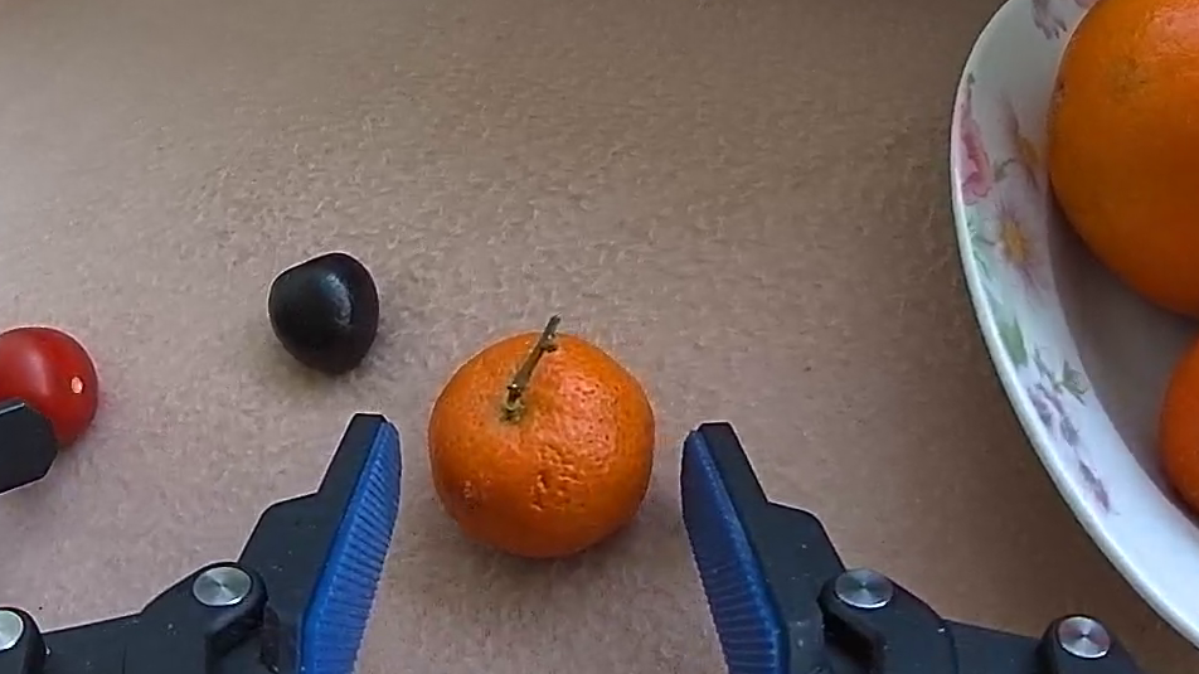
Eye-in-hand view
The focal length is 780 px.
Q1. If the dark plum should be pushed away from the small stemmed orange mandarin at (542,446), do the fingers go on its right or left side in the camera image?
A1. Right

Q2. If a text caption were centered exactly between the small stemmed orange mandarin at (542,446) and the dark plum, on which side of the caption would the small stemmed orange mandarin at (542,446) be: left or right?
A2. Right

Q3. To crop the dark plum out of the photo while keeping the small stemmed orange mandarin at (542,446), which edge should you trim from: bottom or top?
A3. Top

